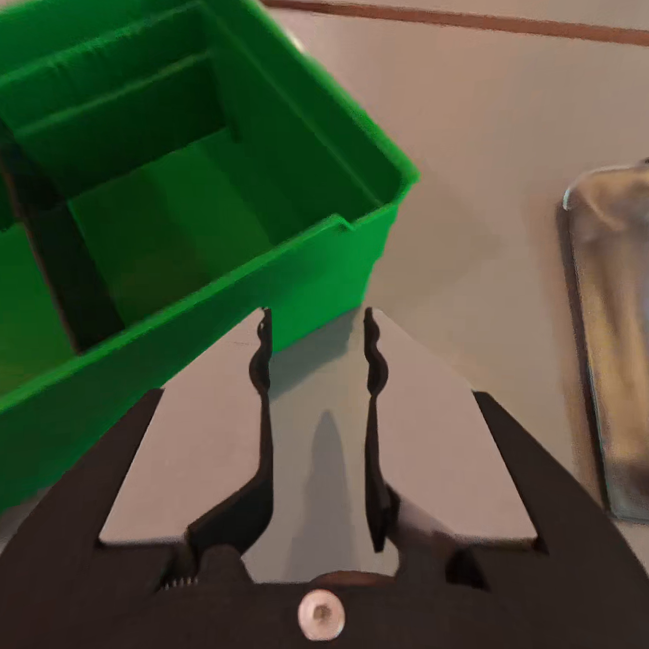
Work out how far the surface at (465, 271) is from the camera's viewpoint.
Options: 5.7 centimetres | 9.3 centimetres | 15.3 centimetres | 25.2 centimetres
25.2 centimetres
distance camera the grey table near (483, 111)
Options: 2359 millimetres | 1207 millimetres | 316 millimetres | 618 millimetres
316 millimetres
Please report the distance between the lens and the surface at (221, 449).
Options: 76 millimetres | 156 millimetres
76 millimetres
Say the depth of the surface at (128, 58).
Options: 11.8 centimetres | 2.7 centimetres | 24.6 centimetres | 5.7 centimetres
24.6 centimetres
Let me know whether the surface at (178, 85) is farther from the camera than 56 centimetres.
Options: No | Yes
No
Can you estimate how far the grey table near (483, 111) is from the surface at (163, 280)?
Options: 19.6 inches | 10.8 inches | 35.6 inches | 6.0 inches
10.8 inches
